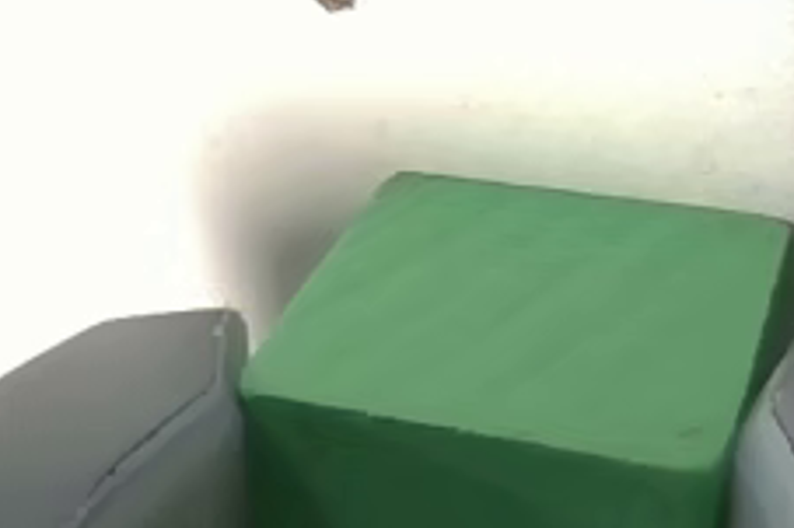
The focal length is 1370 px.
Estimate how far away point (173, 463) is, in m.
0.10
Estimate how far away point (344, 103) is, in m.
0.14
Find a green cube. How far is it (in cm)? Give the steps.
Position in the image: (501, 396)
Edges: (245, 400), (721, 516)
Size in the image = sqrt((721 - 245)^2 + (516 - 400)^2) = 490 px
Real size: about 3.7 cm
Distance from the camera = focal length * real size / size in the image = 1370 * 3.7 / 490 = 10.3 cm
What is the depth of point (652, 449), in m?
0.10
